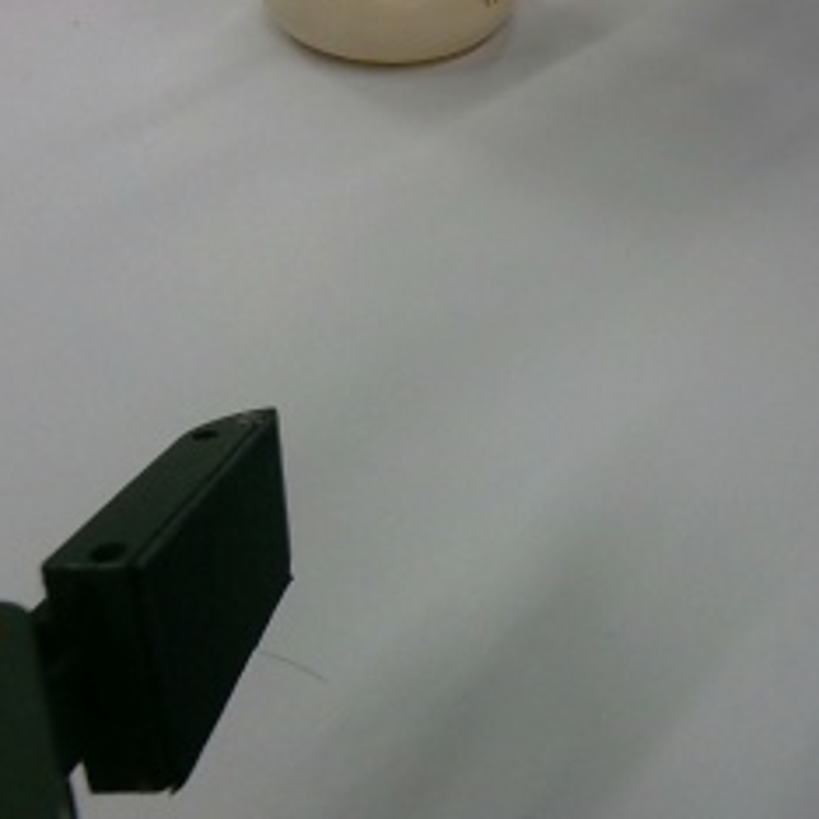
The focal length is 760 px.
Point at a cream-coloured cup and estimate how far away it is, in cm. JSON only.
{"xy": [376, 22], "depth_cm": 26.9}
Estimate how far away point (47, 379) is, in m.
0.196
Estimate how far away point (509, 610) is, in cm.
16.7
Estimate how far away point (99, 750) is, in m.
0.069
